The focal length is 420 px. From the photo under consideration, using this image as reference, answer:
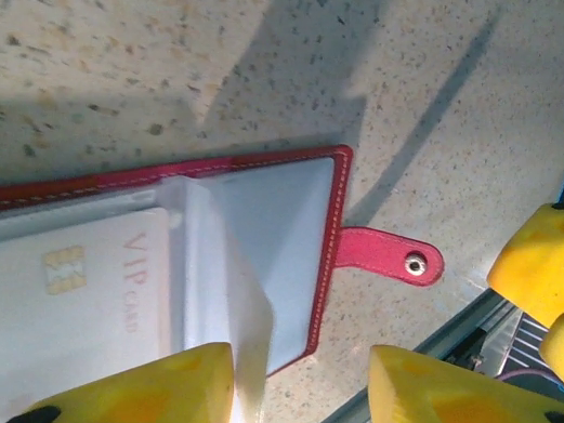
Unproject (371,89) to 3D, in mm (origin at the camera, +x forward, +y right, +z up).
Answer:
(175, 38, 51)

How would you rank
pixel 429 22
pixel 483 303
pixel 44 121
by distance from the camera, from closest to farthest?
pixel 44 121
pixel 429 22
pixel 483 303

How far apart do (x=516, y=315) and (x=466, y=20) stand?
0.531 m

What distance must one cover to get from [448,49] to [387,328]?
17.5 cm

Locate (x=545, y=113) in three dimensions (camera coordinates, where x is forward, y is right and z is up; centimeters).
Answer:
(35.5, 22.8, 8.5)

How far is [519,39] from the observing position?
0.855 feet

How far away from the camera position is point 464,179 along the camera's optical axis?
27.9 cm

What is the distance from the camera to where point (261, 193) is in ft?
0.452

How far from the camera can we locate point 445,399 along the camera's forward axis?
68mm

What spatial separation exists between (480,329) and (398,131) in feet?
1.158

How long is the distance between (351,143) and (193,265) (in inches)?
3.43

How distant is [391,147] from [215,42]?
111 mm

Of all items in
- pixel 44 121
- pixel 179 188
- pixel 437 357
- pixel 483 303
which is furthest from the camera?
pixel 483 303

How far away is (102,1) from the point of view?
9.5 cm

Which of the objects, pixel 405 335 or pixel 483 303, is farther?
pixel 483 303

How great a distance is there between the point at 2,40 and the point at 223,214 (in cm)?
6.8

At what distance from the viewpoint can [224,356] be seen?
0.086 meters

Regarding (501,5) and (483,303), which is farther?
(483,303)

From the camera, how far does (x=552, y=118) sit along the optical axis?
0.376 meters

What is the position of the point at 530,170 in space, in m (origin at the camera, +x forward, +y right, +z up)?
(0.386, 0.234, 0.039)

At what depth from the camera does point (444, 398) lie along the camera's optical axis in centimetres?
6.8

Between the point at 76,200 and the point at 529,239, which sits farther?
the point at 529,239

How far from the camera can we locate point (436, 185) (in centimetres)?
25.3
